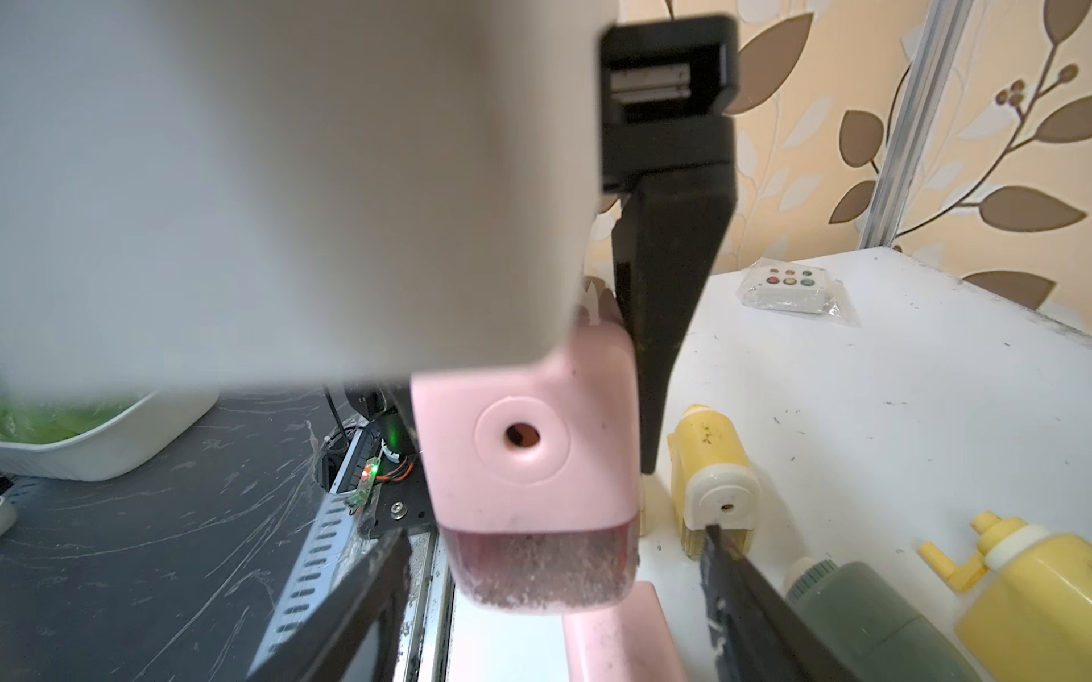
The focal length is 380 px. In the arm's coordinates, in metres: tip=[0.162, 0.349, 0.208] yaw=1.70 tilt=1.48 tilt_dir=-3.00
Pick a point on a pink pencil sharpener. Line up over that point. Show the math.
Pink pencil sharpener: at (529, 436)
Going straight down, the gripper lands at: (558, 552)
Offset right in the picture ≈ -0.004 m
Offset up in the picture ≈ 0.011 m
Picture right, in the arm's axes = (cos(yaw), sin(yaw)) = (cos(1.70), sin(1.70)) = (-0.129, 0.992)
Picture up, in the arm's axes = (-sin(yaw), cos(yaw)) = (-0.992, -0.129)
Move = offset right · picture right + offset up · picture up = -0.004 · (-0.129, 0.992) + 0.011 · (-0.992, -0.129) = (-0.010, -0.005) m
Goal = tip + move = (0.162, 0.349) + (-0.010, -0.005) = (0.152, 0.344) m
Length of the move = √((-0.010)² + (-0.005)²) = 0.011 m
Lined up before moving (within 0.02 m)? 0.011 < 0.02, so yes
